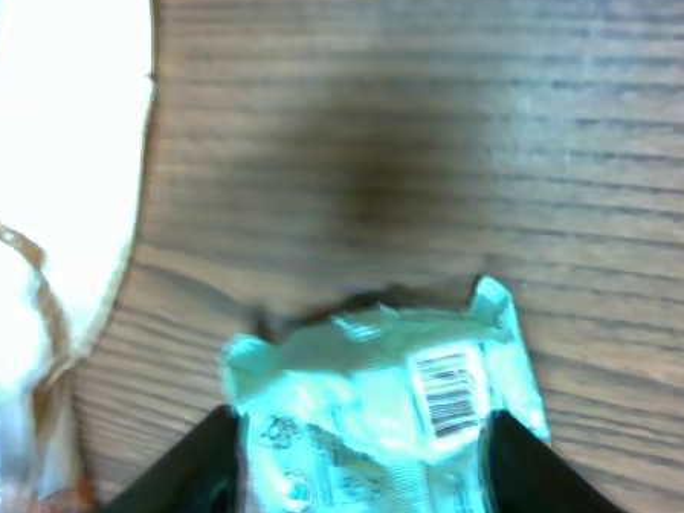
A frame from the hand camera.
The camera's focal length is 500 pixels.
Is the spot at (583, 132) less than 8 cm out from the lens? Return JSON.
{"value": false}
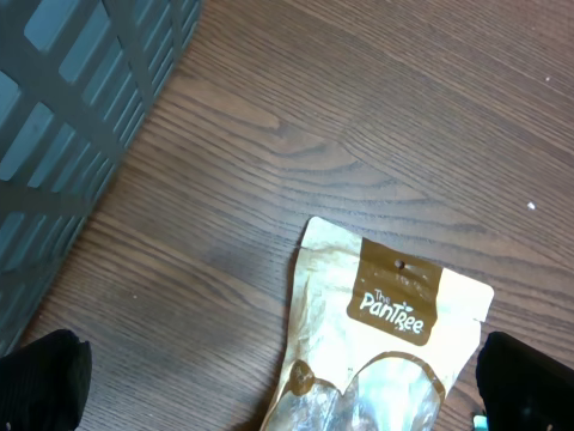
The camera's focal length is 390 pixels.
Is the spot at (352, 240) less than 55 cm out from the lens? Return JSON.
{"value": true}
